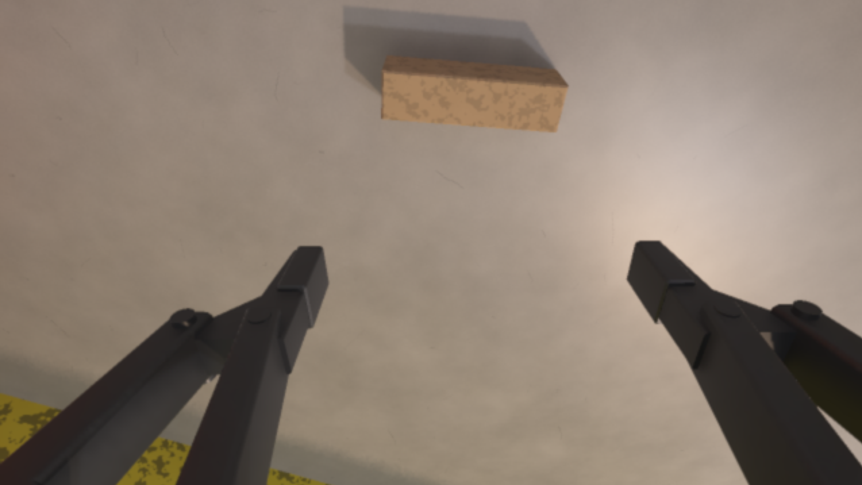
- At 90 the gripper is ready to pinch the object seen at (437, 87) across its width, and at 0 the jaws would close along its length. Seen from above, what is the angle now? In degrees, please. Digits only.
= 6
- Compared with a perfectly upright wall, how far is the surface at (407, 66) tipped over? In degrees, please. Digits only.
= 1
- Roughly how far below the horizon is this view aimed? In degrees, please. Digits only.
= 53
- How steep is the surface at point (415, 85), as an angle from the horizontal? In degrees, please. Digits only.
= 0
